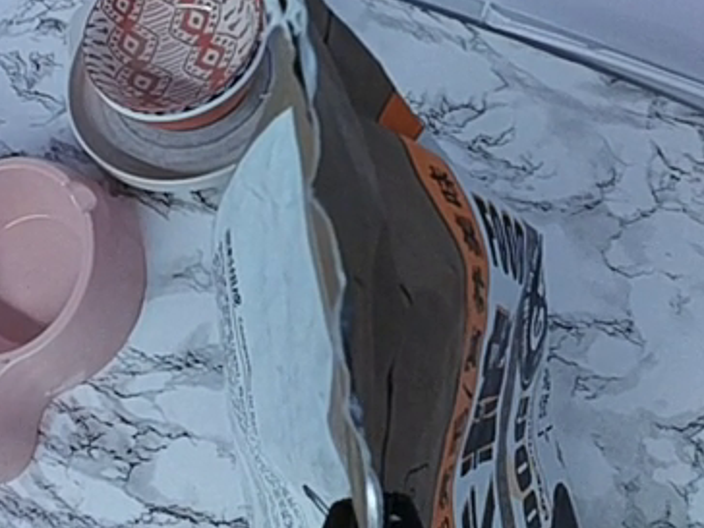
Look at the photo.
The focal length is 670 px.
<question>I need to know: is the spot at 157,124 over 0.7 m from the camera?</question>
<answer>Nope.</answer>
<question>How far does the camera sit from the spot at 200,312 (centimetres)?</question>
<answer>Approximately 41.3 cm.</answer>
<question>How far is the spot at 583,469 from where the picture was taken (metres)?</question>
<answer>Approximately 0.376 m.</answer>
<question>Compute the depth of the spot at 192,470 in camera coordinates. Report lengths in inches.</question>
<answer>Approximately 15.1 in.</answer>
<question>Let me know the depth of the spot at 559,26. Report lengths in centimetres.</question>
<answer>Approximately 46.8 cm.</answer>
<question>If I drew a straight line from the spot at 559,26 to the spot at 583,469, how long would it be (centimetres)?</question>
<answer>Approximately 32.0 cm.</answer>
